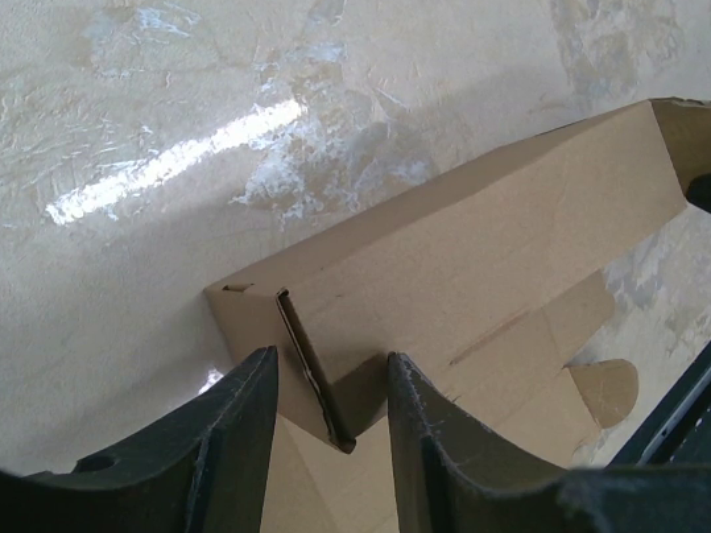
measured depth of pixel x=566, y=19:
0.32 metres
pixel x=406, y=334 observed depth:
0.15 metres
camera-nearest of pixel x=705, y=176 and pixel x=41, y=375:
pixel x=41, y=375
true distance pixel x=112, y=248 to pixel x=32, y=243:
0.03 metres
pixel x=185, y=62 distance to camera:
0.21 metres
